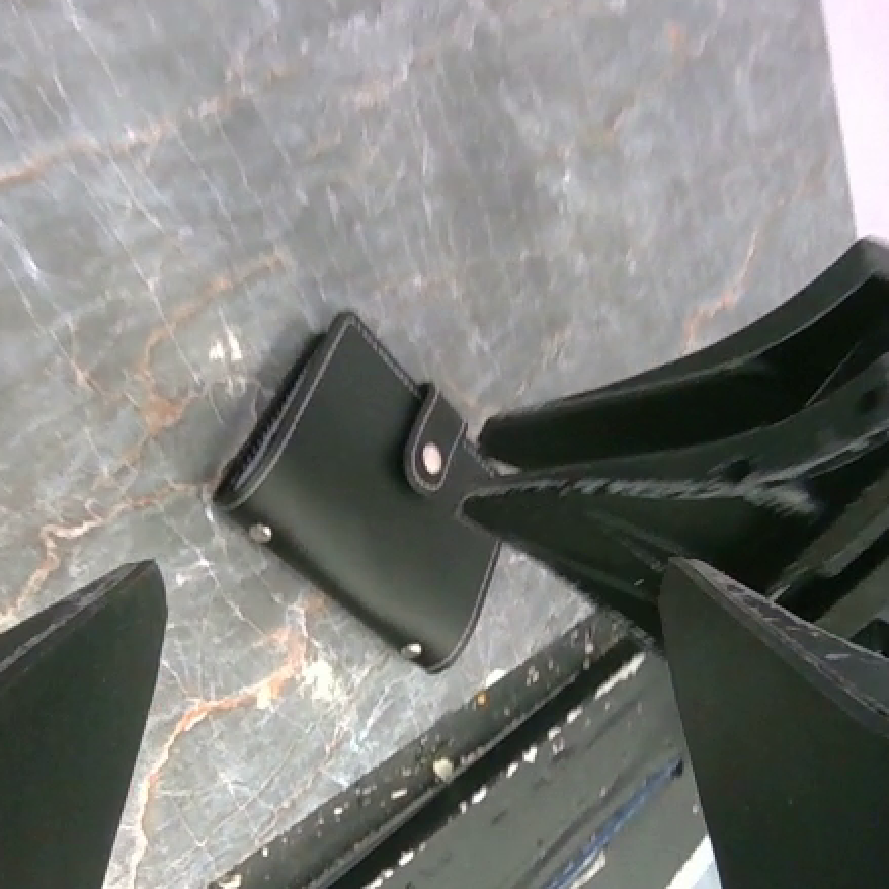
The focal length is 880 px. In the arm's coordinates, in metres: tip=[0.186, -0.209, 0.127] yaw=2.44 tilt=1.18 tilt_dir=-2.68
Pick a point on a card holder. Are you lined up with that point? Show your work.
Card holder: pixel (347, 480)
Going straight down, the gripper lands at: (102, 585)
Offset right in the picture ≈ 0.069 m
Offset up in the picture ≈ 0.032 m
Picture right, in the arm's axes = (cos(yaw), sin(yaw)) = (cos(2.44), sin(2.44)) = (-0.764, 0.645)
Picture up, in the arm's axes = (-sin(yaw), cos(yaw)) = (-0.645, -0.764)
Move = offset right × picture right + offset up × picture up = 0.069 × (-0.764, 0.645) + 0.032 × (-0.645, -0.764) = (-0.073, 0.020) m
New position = tip + move = (0.186, -0.209) + (-0.073, 0.020) = (0.113, -0.189) m
Length of the move = √((-0.073)² + 0.020²) = 0.076 m
Lined up (within 0.02 m)? 0.076 ≥ 0.02, so no
